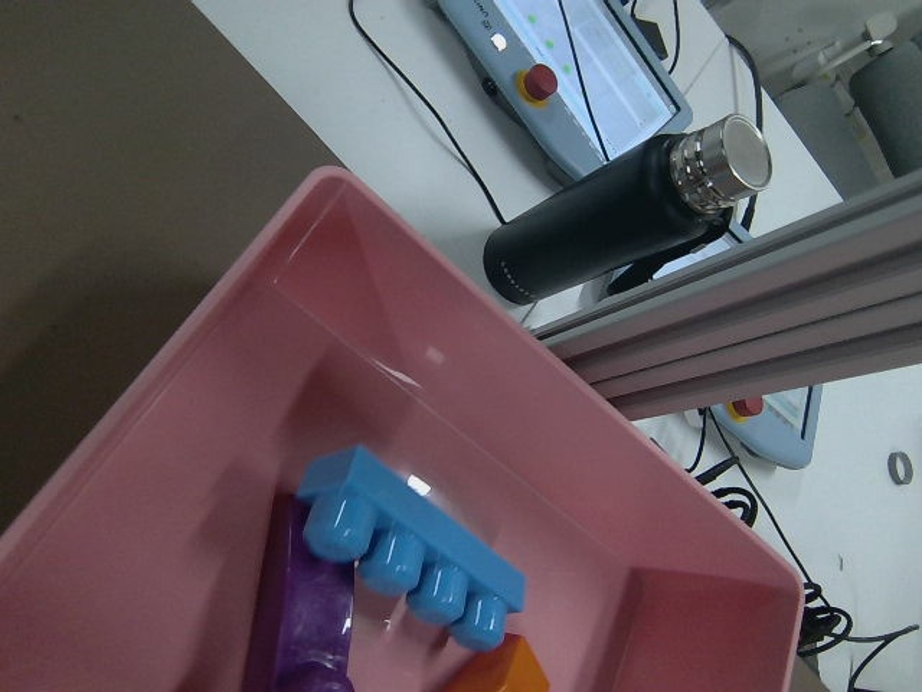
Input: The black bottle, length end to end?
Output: The longest measurement of the black bottle is around 22.9 centimeters.
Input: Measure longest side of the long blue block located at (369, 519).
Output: The overall length of the long blue block located at (369, 519) works out to 12.3 centimeters.
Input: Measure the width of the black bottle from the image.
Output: The black bottle is approximately 6.6 centimeters in width.
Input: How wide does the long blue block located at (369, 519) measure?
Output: The width across the long blue block located at (369, 519) works out to 4.6 centimeters.
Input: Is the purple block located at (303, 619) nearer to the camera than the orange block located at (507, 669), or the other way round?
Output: Checking the orange block located at (507, 669) against the purple block located at (303, 619), the one with less depth is the purple block.
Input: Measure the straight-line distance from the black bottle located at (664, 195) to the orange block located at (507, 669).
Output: Straight-line distance, the black bottle located at (664, 195) to the orange block located at (507, 669): 28.8 centimeters.
